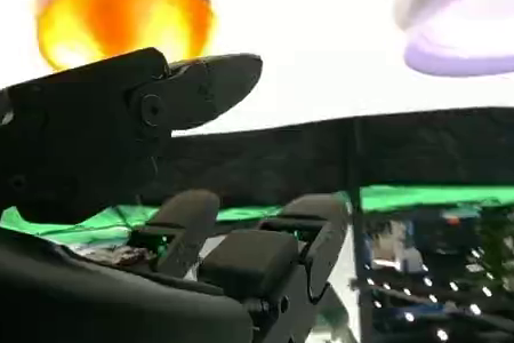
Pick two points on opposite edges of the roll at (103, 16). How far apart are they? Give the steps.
True size ≈ 10.3 cm
Opposite edges: (34, 22), (211, 7)
Size in the image = √((211 − 34)² + (22 − 7)²) = 178 px
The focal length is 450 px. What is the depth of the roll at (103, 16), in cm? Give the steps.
Depth = focal length × true size ÷ size in the image = 450 × 10.3 ÷ 178 = 26.0 cm
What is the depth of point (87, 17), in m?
0.241
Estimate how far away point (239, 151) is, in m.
0.839
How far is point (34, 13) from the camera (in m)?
0.255
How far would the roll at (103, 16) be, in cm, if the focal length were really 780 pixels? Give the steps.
Depth = focal length × true size ÷ size in the image = 780 × 10.3 ÷ 178 = 45.1 cm
